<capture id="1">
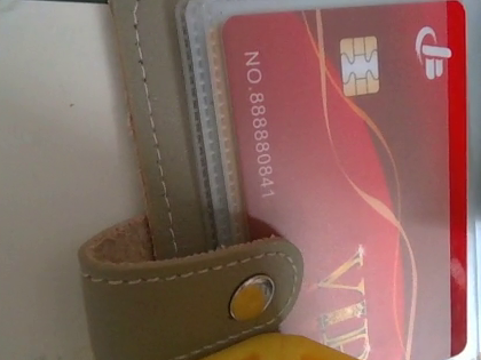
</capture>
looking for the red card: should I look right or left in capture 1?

Right.

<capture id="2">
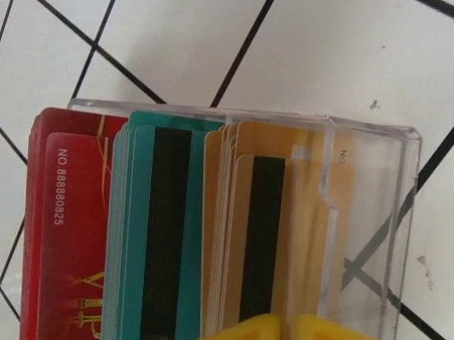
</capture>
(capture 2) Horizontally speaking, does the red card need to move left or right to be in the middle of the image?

Right.

